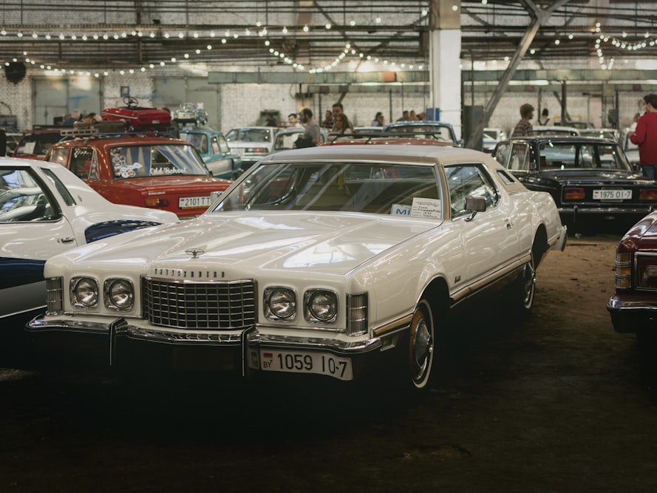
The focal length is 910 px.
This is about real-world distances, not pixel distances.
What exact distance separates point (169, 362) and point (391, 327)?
1.06 metres

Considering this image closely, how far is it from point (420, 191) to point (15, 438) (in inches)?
106

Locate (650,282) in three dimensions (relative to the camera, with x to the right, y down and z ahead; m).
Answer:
(1.78, 0.20, 5.04)

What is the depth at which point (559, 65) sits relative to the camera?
124 ft

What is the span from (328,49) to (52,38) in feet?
31.3

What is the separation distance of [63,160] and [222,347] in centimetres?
704

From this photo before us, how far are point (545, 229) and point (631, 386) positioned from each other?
2.56 metres

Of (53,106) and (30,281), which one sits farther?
(53,106)

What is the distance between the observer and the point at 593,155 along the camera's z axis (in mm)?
12119

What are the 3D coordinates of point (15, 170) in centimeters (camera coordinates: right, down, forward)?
(-203, -49, 586)

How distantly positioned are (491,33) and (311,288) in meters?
34.0

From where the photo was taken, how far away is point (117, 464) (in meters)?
3.85

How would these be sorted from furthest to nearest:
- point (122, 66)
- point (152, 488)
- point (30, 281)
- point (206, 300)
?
point (122, 66), point (30, 281), point (206, 300), point (152, 488)

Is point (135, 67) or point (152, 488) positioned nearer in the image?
point (152, 488)

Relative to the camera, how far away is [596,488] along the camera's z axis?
140 inches

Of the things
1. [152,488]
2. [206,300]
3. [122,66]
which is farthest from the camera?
[122,66]

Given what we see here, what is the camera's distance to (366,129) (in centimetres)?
2007

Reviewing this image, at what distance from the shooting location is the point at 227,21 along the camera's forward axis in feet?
114

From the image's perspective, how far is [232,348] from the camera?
4161 mm

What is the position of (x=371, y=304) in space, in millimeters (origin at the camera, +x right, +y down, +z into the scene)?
(195, 266, 4138)

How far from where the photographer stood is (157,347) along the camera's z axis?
426 cm

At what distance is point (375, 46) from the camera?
30.9 m
